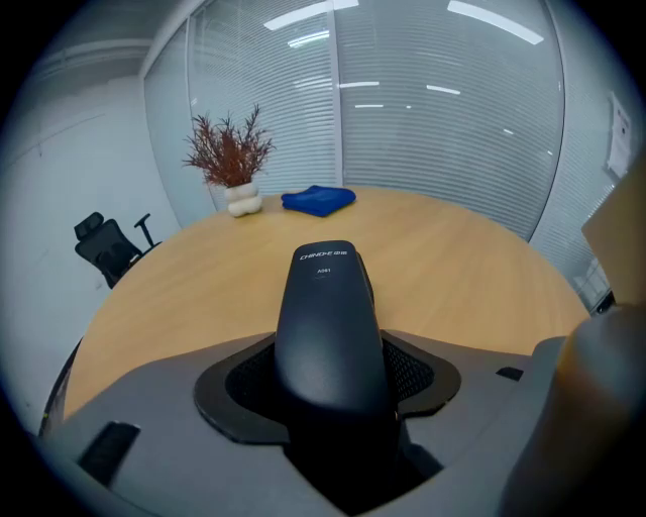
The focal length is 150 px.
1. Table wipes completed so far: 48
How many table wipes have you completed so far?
48 wipes
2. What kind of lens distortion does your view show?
Wide-angle fisheye, with dark corners
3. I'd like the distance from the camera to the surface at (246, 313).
Approximately 13.9 centimeters.
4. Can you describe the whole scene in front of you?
A light wooden table with a rounded edge stands in a room with a white wall and glass partitions with blinds. On the table are a white vase of reddish-brown branches and a folded blue cloth-like item, with a black device in the foreground. A black office chair is off to the left.
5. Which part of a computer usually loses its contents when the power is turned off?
The RAM
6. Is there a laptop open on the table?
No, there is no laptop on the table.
